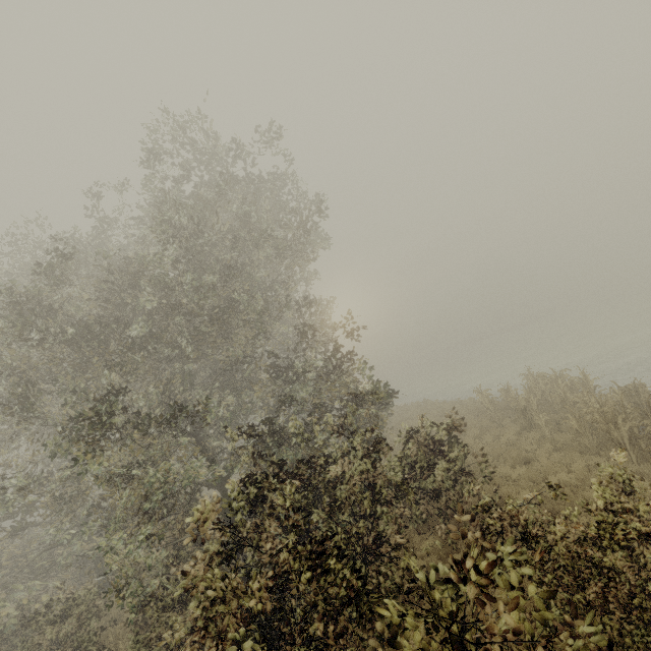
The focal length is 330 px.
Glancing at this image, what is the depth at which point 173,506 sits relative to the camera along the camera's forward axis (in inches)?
318

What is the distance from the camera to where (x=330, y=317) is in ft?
57.3

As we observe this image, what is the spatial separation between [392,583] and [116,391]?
669cm

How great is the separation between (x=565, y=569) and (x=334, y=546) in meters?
3.07

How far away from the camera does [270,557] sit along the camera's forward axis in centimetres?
452

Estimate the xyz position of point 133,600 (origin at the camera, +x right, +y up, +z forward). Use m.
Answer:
(-4.39, -6.30, 7.45)

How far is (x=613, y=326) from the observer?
107 feet

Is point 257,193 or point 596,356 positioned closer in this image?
point 257,193

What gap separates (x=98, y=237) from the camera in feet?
45.3

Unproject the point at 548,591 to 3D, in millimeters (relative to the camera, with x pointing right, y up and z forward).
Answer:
(2228, -2654, 3248)

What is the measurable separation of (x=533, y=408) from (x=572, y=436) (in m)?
3.13

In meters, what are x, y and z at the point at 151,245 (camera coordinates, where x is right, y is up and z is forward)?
(-6.70, 3.07, 12.50)

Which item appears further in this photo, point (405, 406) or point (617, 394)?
point (405, 406)

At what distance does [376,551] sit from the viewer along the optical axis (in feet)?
21.6

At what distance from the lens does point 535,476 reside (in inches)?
395

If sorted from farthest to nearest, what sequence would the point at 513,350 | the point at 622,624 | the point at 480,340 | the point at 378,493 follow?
the point at 480,340, the point at 513,350, the point at 378,493, the point at 622,624

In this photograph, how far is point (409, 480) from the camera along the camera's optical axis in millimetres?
10141

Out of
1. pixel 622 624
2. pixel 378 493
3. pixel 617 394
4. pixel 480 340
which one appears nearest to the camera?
pixel 622 624

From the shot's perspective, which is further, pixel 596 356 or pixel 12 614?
pixel 596 356

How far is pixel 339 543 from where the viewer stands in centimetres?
557
